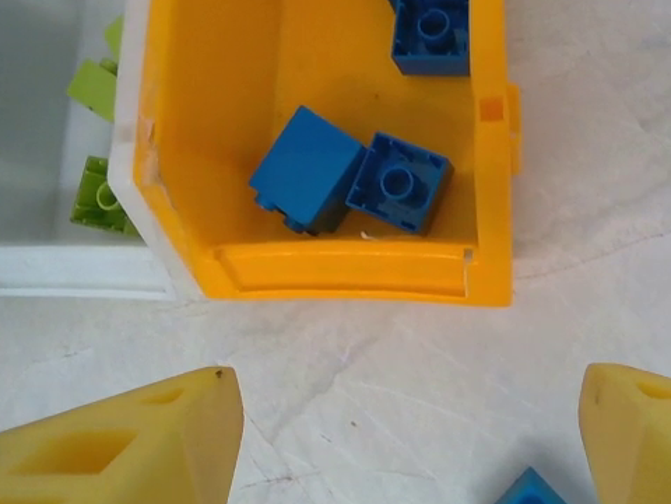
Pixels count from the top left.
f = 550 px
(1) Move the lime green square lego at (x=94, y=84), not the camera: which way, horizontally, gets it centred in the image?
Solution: right
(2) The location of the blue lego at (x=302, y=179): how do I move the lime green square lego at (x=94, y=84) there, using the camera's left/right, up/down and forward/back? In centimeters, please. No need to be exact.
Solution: right 10; down 4; back 3
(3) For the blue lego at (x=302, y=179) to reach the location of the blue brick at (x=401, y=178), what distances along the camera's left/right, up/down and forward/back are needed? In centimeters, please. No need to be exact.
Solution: right 4; up 0; forward 0
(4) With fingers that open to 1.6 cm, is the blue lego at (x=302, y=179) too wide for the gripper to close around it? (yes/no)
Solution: Yes
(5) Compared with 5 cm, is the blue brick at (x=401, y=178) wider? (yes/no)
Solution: No
